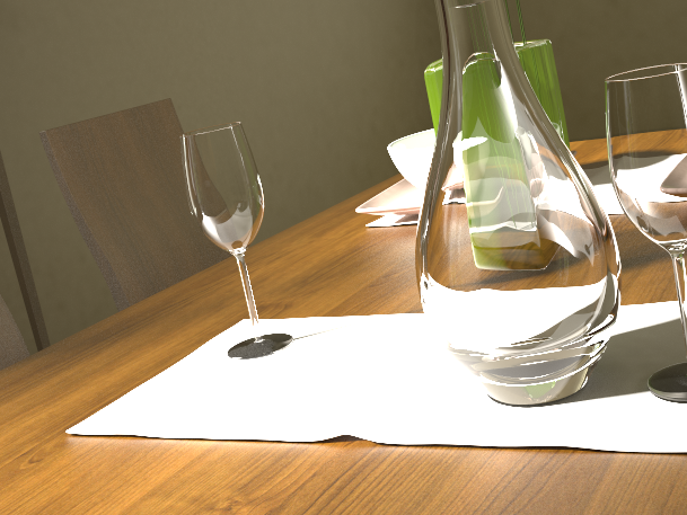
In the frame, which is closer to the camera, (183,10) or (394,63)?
(183,10)

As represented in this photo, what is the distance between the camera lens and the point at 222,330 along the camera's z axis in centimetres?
115

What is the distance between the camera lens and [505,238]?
2.28ft

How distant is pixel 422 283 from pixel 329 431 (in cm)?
14

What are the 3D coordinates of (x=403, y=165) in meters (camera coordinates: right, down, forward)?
(0.09, -0.14, 1.48)

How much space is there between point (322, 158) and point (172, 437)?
15.7ft

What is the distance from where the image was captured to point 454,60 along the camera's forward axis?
72 cm

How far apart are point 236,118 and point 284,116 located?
408 millimetres

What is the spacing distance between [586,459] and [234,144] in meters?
0.47

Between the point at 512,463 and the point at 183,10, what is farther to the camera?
the point at 183,10

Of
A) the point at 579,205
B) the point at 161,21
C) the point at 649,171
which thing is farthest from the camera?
the point at 161,21

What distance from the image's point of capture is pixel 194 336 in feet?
3.77

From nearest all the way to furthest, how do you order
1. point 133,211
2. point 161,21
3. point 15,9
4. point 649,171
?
point 649,171 < point 133,211 < point 15,9 < point 161,21

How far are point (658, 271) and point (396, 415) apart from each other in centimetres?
38

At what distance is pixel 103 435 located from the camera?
91 cm

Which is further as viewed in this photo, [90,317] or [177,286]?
[90,317]

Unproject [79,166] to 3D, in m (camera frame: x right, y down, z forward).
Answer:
(-0.48, -0.17, 1.82)

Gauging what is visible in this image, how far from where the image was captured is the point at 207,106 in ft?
15.7

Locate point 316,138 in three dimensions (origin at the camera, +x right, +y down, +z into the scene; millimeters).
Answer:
(-150, -666, 5548)

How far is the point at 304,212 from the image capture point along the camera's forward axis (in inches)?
214

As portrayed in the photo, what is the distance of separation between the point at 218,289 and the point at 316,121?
14.1 feet

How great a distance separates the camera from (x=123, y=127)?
1.94m

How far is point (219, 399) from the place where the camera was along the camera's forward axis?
3.03ft
